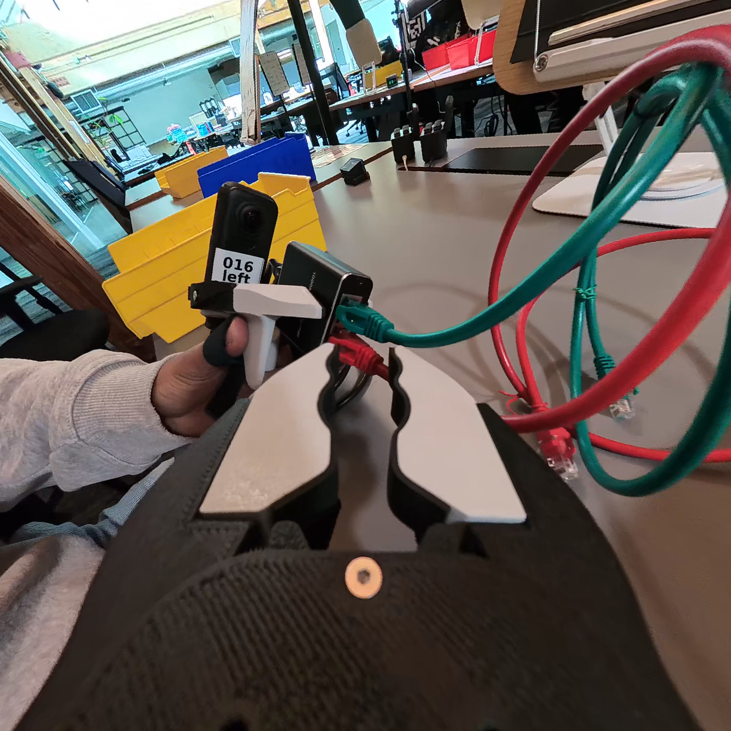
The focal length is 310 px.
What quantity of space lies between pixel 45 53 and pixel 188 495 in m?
7.321

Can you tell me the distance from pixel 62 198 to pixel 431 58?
544.7 cm

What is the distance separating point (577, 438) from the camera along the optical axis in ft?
0.551

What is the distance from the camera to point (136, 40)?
4.423 m

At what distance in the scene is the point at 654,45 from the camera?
0.222 metres

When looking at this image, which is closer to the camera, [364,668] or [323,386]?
[364,668]

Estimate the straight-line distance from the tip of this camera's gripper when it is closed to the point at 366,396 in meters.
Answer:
0.114

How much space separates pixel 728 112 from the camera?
0.072 m

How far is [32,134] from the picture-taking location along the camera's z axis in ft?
14.913

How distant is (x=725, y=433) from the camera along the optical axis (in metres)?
0.163

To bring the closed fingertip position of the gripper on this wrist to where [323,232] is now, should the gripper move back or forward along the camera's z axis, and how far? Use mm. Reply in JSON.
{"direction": "forward", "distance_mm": 398}

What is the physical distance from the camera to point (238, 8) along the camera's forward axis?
4542 millimetres

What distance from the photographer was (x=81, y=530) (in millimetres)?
314

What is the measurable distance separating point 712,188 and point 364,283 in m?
0.391

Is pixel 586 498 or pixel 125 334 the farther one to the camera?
pixel 125 334

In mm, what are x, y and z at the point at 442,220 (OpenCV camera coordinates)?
(110, -208, 441)

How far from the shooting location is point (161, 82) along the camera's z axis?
4755 millimetres

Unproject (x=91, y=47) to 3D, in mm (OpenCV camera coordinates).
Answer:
(-3846, -4467, 4312)

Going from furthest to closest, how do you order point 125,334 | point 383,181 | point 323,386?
point 125,334 > point 383,181 > point 323,386

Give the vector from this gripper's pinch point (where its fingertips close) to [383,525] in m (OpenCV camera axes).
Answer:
(0.011, 0.101, 0.035)

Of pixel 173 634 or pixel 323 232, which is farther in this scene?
pixel 323 232

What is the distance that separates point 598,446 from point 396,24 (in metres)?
2.505

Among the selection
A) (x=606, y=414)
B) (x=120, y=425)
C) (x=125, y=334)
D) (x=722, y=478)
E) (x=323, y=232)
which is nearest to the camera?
(x=722, y=478)

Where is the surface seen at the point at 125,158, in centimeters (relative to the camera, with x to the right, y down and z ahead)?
(-372.4, -321.0, 475.8)

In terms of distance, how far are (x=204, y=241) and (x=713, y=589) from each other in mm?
482

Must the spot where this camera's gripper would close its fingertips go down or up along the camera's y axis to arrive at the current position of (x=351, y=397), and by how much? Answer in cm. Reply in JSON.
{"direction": "down", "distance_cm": 3.3}

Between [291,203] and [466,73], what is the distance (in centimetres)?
187.8
